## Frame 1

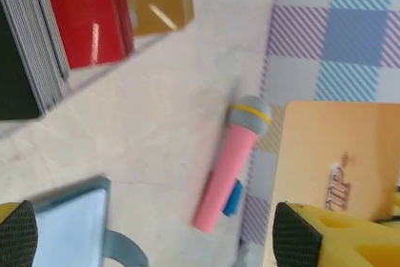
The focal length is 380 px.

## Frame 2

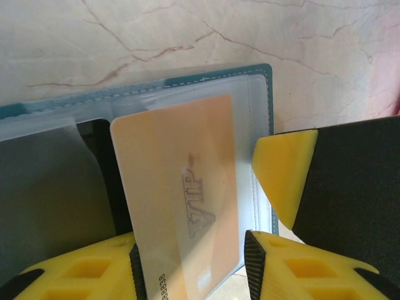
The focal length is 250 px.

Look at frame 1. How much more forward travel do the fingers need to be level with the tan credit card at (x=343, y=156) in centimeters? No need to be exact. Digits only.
3
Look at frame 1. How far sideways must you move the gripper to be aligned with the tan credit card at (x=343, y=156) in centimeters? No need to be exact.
right by 6
